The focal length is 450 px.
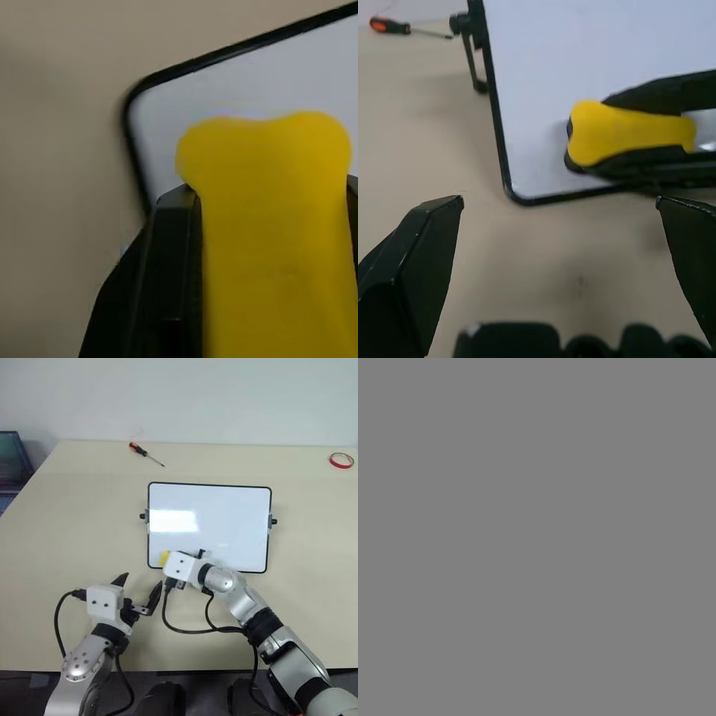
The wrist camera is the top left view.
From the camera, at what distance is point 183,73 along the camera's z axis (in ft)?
0.429

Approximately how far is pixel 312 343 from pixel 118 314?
0.035 m

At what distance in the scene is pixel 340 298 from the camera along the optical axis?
80mm

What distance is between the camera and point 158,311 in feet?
0.206

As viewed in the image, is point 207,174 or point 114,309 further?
point 207,174

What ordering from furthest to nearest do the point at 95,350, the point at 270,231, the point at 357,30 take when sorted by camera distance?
1. the point at 357,30
2. the point at 270,231
3. the point at 95,350

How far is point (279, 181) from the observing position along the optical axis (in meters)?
0.090

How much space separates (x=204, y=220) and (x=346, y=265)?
0.093 ft

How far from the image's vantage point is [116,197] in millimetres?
127

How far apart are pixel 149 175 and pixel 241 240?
0.144 ft

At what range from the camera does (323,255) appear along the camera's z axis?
83mm

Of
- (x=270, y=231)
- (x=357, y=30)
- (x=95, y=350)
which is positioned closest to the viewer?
(x=95, y=350)

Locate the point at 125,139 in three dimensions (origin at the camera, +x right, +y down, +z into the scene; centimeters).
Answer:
(-1.5, -1.2, 13.4)

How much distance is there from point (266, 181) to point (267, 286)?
0.069 ft

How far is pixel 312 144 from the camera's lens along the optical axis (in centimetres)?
9.2

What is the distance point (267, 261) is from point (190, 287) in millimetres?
22

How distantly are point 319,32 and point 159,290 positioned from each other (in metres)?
0.096

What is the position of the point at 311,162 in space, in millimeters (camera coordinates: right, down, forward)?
(27, -3, 91)

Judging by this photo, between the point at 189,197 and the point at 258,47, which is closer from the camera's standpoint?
the point at 189,197

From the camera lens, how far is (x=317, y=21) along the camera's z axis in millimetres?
127

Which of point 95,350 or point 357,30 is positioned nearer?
point 95,350

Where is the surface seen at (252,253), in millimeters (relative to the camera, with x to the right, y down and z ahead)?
(14, 14, 85)

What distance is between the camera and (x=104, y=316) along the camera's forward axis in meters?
0.066
